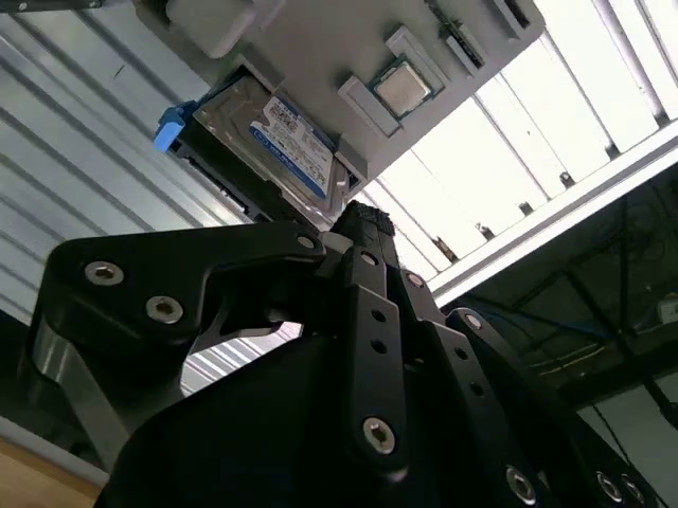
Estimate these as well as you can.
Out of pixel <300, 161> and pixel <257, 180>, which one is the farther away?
Probably pixel <300, 161>.

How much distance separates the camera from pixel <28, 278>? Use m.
Roughly 0.447 metres.

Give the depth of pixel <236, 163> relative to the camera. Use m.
Approximately 0.202 metres.

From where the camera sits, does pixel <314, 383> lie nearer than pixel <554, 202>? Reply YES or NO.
YES

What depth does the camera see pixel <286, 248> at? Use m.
Close to 0.106 metres.

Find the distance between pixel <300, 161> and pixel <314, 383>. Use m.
My estimate is 0.196 metres.

